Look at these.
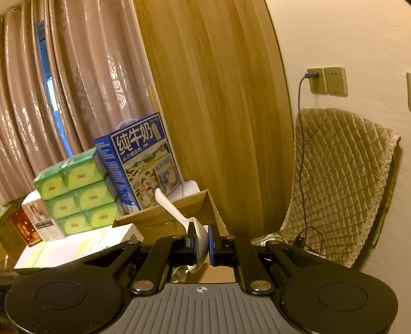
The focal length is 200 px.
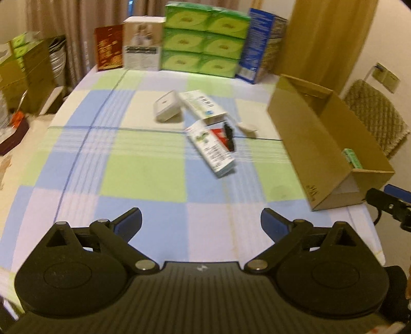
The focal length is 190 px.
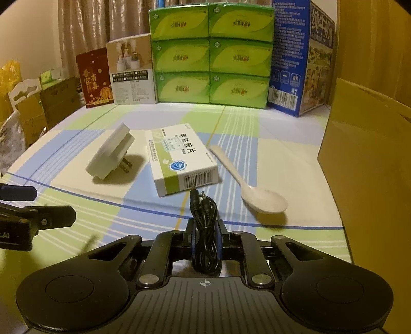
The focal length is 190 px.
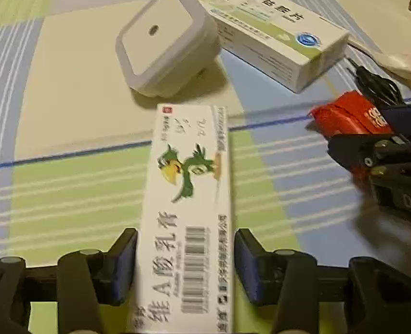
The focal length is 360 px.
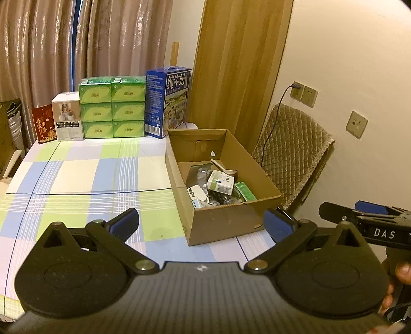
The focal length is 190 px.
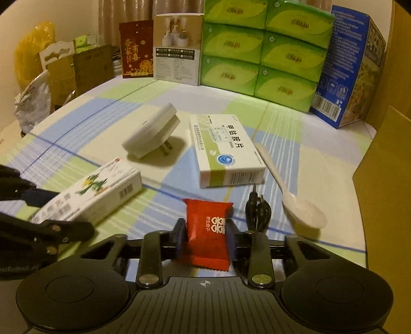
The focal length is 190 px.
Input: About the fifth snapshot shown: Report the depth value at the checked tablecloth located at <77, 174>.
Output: Roughly 20.9 inches.
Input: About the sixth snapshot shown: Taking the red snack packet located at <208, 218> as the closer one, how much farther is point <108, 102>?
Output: Roughly 8.5 inches.
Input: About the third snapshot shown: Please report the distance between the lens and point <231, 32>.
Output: Roughly 12.1 inches.
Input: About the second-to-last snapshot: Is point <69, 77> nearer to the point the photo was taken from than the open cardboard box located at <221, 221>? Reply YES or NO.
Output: NO.
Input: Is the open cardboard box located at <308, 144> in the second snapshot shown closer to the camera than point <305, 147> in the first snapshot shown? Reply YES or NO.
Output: YES.
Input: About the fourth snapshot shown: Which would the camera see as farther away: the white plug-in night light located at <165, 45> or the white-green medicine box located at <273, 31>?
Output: The white-green medicine box.
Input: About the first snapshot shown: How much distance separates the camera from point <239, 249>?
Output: Roughly 3.2 inches.
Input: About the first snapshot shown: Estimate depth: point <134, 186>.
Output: Roughly 22.1 inches.
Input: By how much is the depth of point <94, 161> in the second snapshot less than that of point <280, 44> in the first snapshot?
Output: 12.9 inches.
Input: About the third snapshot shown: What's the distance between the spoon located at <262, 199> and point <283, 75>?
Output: Roughly 12.6 inches.
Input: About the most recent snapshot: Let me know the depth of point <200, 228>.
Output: Roughly 5.1 inches.
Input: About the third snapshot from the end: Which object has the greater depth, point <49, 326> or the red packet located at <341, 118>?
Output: The red packet located at <341, 118>.
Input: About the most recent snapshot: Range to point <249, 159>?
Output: Roughly 7.9 inches.
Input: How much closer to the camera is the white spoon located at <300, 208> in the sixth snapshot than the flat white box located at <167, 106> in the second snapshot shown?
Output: 8.9 inches.
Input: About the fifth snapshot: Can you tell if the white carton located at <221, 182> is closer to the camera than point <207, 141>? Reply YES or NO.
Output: YES.
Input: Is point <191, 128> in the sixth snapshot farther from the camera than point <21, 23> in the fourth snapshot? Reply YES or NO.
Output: NO.
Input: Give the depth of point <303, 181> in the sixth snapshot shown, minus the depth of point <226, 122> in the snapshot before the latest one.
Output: -32.6 inches.
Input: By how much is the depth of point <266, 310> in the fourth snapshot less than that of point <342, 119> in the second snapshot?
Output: 11.8 inches.
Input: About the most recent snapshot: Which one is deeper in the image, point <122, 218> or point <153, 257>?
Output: Point <122, 218>.
